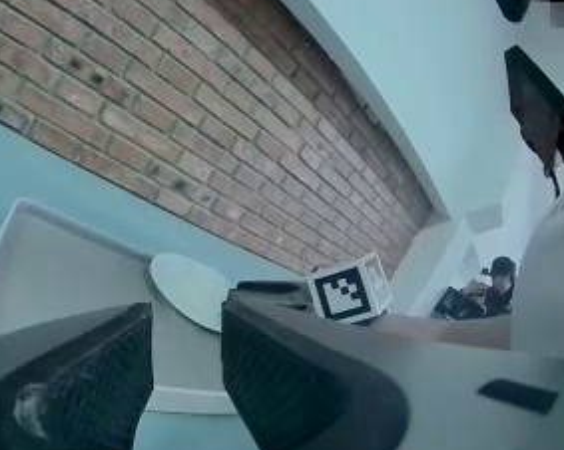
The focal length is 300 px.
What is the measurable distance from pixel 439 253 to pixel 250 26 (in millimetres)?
1695

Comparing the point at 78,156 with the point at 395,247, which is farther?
the point at 395,247

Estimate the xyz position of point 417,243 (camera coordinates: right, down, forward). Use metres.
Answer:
(0.836, 0.132, 1.939)

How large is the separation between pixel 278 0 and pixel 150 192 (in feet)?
2.202

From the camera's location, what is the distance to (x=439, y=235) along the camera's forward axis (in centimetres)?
189.5

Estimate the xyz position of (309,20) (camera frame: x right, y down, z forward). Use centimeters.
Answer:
(11.0, -55.2, 73.8)

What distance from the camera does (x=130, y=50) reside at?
0.554 metres

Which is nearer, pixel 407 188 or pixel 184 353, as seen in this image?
pixel 184 353

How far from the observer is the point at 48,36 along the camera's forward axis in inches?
16.65

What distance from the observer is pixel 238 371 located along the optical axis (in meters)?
0.103

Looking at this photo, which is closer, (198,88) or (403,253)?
(198,88)

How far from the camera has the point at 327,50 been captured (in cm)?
85.3

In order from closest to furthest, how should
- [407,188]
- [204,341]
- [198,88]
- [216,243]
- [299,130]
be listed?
[204,341], [198,88], [216,243], [299,130], [407,188]

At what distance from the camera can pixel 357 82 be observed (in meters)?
0.963

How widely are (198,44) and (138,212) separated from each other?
1.490ft

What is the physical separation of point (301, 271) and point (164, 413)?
112.1 centimetres

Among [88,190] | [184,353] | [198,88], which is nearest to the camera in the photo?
[184,353]

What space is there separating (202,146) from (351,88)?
626 millimetres

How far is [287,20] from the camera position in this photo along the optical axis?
2.577ft

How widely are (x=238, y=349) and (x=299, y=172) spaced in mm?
997

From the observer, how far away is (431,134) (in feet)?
4.276

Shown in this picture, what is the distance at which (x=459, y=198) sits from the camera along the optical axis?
1823 mm

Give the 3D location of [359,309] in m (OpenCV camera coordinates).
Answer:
(0.087, 0.093, 0.351)
